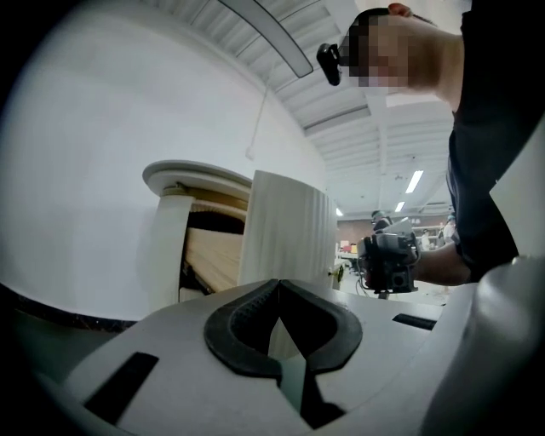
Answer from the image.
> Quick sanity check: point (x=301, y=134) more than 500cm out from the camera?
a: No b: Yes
a
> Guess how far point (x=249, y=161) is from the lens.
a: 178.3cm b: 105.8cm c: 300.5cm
b
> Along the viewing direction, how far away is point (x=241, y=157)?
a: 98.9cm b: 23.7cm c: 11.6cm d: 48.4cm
a
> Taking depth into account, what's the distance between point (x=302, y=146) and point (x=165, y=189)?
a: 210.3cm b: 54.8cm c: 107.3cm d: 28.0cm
a
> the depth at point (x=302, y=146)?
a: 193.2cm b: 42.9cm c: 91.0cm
a
